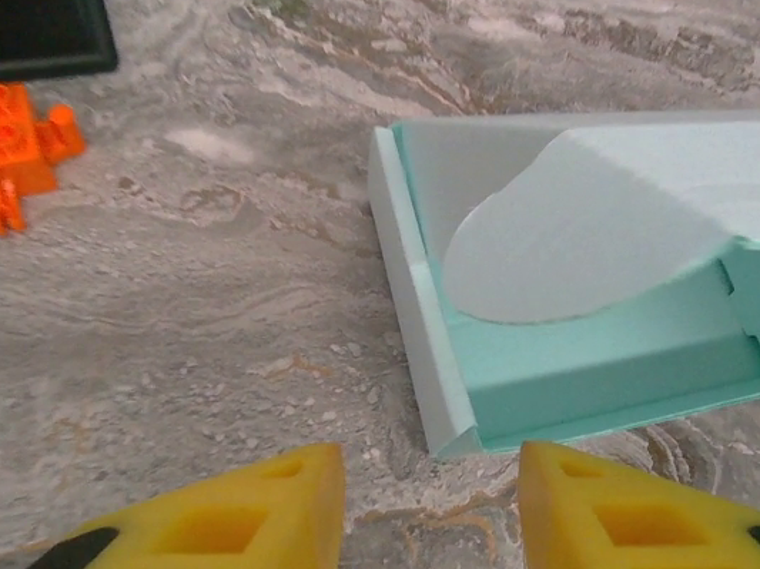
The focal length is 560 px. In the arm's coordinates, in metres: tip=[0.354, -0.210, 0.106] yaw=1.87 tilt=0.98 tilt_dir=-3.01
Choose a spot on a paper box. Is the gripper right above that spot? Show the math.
Paper box: pixel (601, 351)
Going straight down, the gripper lands at: (358, 522)
Error right in the picture ~ 0.088 m
Error up in the picture ~ 0.061 m
Picture right, in the arm's axes = (cos(yaw), sin(yaw)) = (cos(1.87), sin(1.87)) = (-0.295, 0.956)
Picture up, in the arm's axes = (-sin(yaw), cos(yaw)) = (-0.956, -0.295)
Move = error right * picture right + error up * picture up = 0.088 * (-0.295, 0.956) + 0.061 * (-0.956, -0.295) = (-0.084, 0.066) m
New position = tip + move = (0.354, -0.210) + (-0.084, 0.066) = (0.270, -0.144) m
Distance to move = sqrt((-0.084)**2 + 0.066**2) = 0.107 m
Lined up (within 0.02 m)? 0.107 >= 0.02, so no
